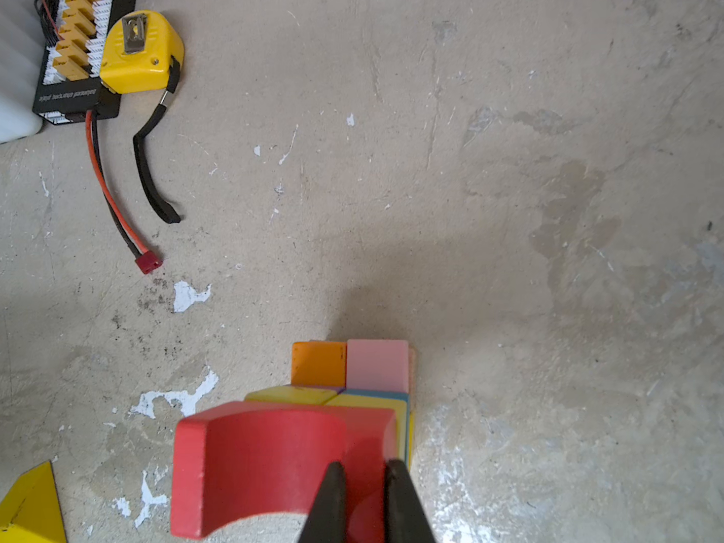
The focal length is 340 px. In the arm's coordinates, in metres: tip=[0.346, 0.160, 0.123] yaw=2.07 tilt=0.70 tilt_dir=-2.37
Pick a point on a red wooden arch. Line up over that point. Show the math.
Red wooden arch: pixel (255, 460)
Going straight down, the gripper lands at: (358, 483)
Gap right in the image ≈ -0.034 m
Gap up in the image ≈ 0.003 m
Image right, in the arm's axes = (cos(yaw), sin(yaw)) = (cos(2.07), sin(2.07)) = (-0.479, 0.878)
Image up, in the arm's axes = (-sin(yaw), cos(yaw)) = (-0.878, -0.479)
Move = gap right × image right + gap up × image up = -0.034 × (-0.479, 0.878) + 0.003 × (-0.878, -0.479) = (0.014, -0.031) m
Target = tip + move = (0.346, 0.160) + (0.014, -0.031) = (0.360, 0.129) m
Distance to move = √(0.014² + (-0.031)²) = 0.034 m
Already lined up (within 0.02 m)? 0.034 ≥ 0.02, so no
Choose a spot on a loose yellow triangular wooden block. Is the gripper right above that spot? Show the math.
Loose yellow triangular wooden block: pixel (22, 516)
Going straight down, the gripper lands at: (358, 483)
Gap right in the image ≈ -0.240 m
Gap up in the image ≈ -0.058 m
Image right, in the arm's axes = (cos(yaw), sin(yaw)) = (cos(2.07), sin(2.07)) = (-0.479, 0.878)
Image up, in the arm's axes = (-sin(yaw), cos(yaw)) = (-0.878, -0.479)
Move = gap right × image right + gap up × image up = -0.240 × (-0.479, 0.878) + (-0.058) × (-0.878, -0.479) = (0.166, -0.183) m
Target = tip + move = (0.346, 0.160) + (0.166, -0.183) = (0.512, -0.023) m
Distance to move = √(0.166² + (-0.183)²) = 0.247 m
Lined up (within 0.02 m)? 0.247 ≥ 0.02, so no
